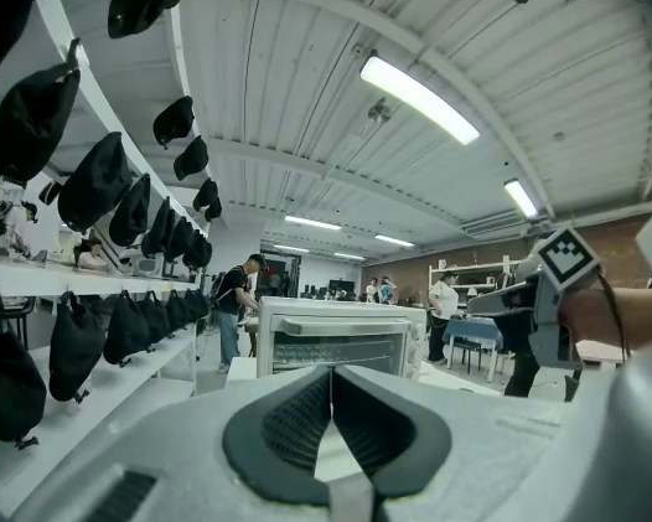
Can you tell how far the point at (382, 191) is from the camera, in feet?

Estimated at 9.6 feet.

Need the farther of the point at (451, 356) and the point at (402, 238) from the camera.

Looks like the point at (402, 238).

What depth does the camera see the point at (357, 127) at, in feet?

Depth: 5.4 feet.

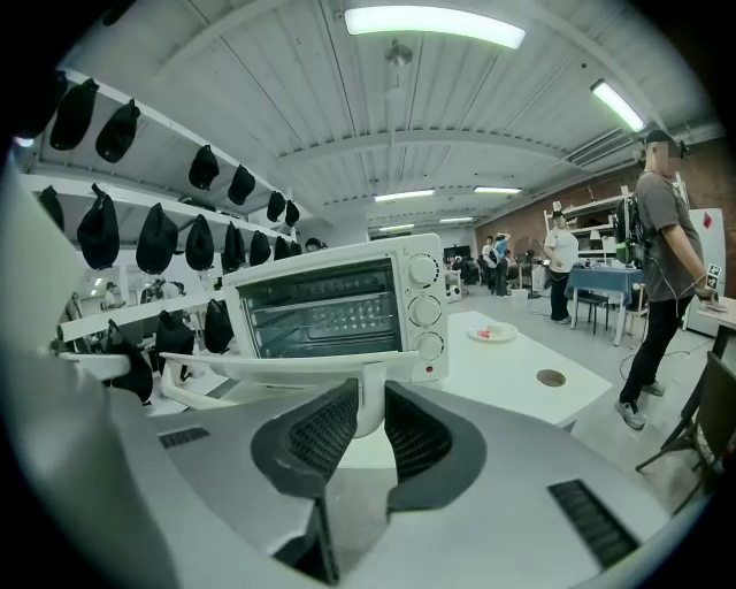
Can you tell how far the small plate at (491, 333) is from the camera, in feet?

Estimated at 1.5 feet.

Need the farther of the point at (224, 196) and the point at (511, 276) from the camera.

Looks like the point at (511, 276).

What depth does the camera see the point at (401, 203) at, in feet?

Depth: 13.1 feet.

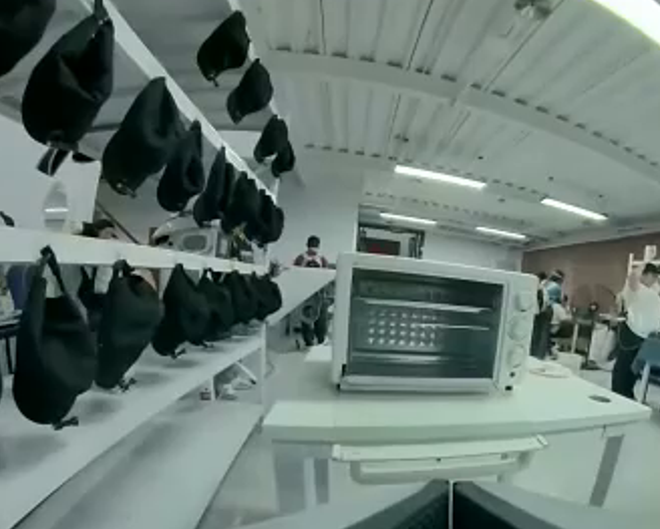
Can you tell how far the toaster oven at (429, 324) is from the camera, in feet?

Estimated at 1.9 feet.

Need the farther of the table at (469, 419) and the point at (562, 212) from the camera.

Looks like the point at (562, 212).

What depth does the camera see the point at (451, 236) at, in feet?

Depth: 16.4 feet.

